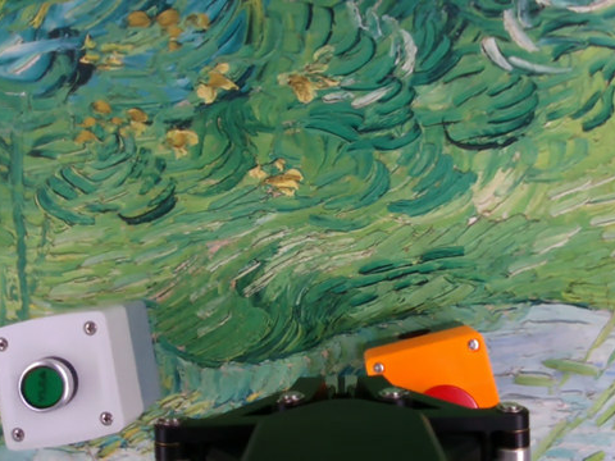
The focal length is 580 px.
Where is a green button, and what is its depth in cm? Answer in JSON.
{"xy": [42, 383], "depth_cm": 32.4}
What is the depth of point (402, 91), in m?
0.41
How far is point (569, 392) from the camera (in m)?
0.41
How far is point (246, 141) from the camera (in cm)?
41.0
